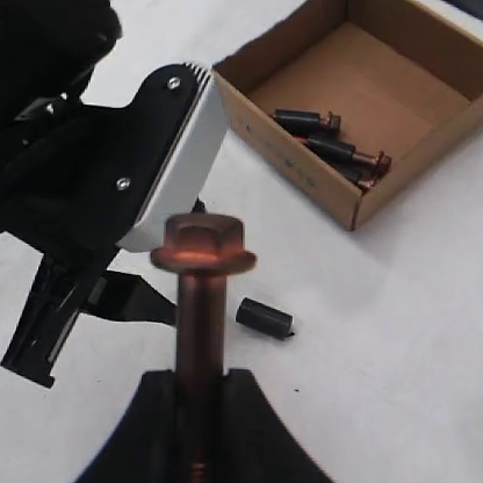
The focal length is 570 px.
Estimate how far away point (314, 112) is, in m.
0.40
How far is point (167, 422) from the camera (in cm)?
8.7
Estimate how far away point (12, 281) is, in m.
0.41
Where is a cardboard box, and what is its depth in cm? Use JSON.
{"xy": [360, 52], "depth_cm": 44.8}
